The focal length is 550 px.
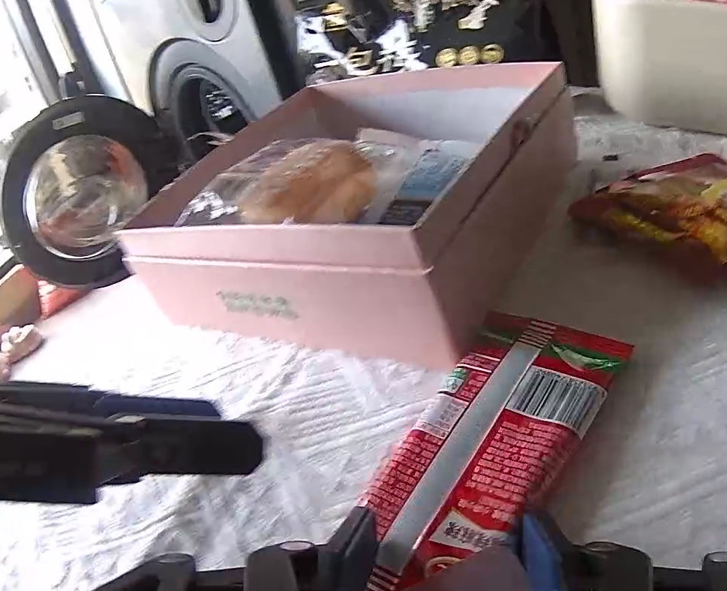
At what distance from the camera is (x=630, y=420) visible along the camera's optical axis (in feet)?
0.585

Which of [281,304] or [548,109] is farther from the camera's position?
[548,109]

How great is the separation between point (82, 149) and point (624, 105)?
123.6 centimetres

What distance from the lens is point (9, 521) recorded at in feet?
0.795

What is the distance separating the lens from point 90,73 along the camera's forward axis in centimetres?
158.6

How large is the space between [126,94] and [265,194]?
147.7 cm

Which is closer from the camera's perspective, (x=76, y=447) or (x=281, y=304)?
(x=76, y=447)

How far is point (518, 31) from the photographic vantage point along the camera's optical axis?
0.382 m

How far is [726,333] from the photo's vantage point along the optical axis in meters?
0.194

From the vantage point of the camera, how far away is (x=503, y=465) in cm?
15.7

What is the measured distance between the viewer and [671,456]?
16.1 cm

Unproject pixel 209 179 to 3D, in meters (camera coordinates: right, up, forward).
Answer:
(-0.100, 0.076, 0.349)

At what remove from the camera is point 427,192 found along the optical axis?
30.0 centimetres

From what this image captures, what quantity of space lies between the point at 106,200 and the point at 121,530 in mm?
1258

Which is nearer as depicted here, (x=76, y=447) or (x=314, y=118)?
(x=76, y=447)

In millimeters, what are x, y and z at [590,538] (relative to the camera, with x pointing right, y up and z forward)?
(69, -73, 150)

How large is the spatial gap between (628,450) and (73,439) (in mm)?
171

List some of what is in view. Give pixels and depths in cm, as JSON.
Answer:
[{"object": "black bag", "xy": [425, 9], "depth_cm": 42.0}, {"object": "washing machine", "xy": [193, 31], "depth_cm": 94.0}, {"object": "reddish-brown snack bag", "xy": [703, 212], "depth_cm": 23.3}, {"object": "long red snack packet", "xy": [500, 437], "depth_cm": 17.4}, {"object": "pink open box", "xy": [328, 302], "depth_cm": 23.5}]
